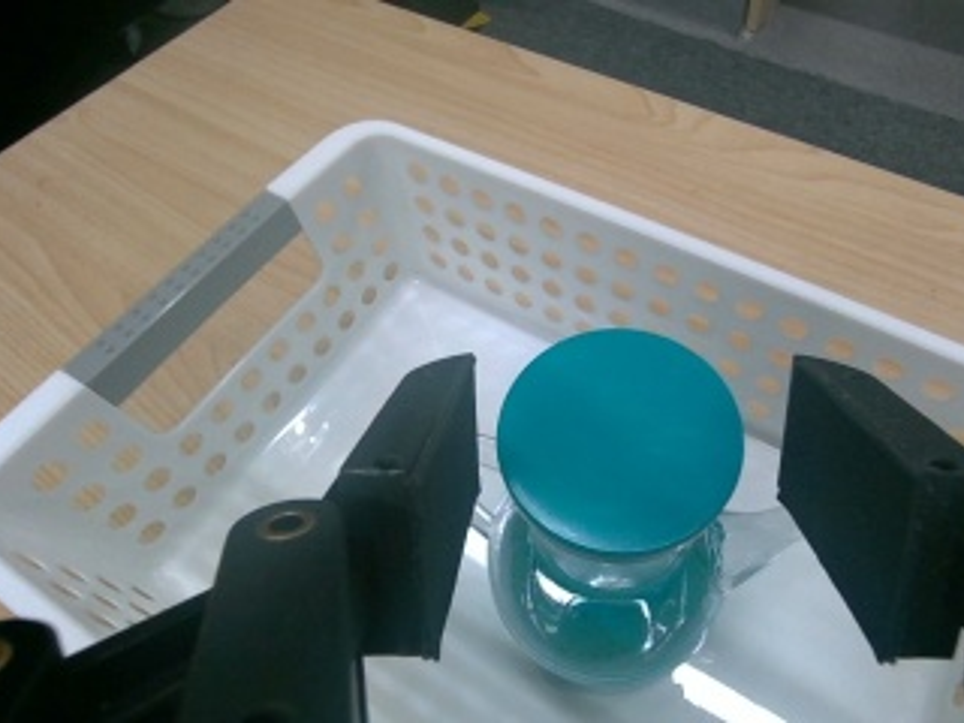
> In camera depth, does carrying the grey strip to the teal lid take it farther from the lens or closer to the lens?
closer
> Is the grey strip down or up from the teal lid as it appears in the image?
up
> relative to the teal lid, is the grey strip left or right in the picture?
left
